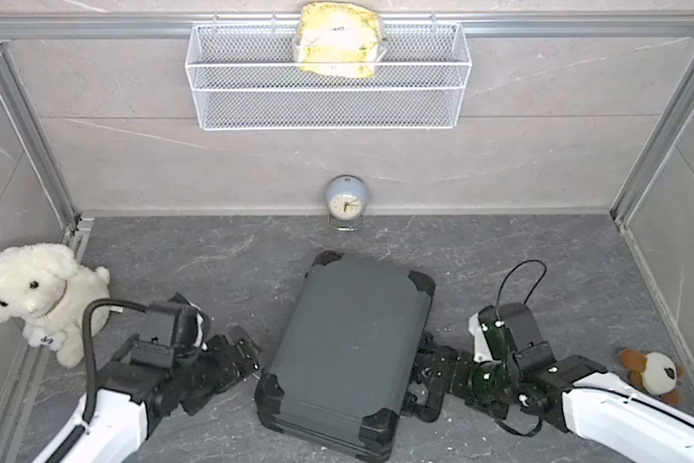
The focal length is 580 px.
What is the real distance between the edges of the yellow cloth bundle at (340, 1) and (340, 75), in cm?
10.6
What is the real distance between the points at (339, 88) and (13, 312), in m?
0.616
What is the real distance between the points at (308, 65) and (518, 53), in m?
0.374
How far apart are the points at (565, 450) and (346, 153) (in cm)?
65.8
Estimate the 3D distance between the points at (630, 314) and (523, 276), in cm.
19.9
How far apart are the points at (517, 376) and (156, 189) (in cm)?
83.7
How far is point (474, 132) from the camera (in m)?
1.115
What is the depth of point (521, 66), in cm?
101.2
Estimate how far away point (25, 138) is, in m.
1.080
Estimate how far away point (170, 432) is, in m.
0.928
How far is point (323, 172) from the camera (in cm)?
118.8
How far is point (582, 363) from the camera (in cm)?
65.4
